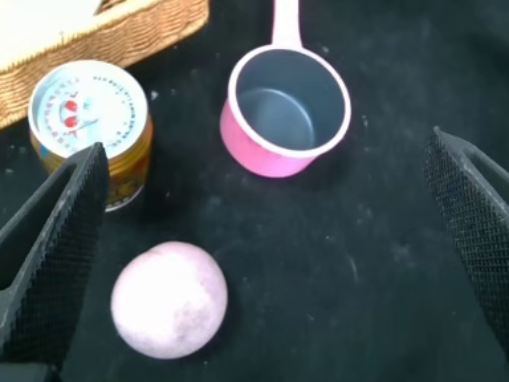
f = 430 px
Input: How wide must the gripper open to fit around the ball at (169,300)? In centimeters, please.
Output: 6.7 centimeters
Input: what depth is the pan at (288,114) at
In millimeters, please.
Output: 349 millimeters
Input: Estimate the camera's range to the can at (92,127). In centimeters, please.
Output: 22.4 centimeters
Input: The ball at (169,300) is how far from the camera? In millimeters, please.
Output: 238 millimeters
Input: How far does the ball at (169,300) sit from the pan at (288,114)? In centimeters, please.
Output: 18.0 centimeters
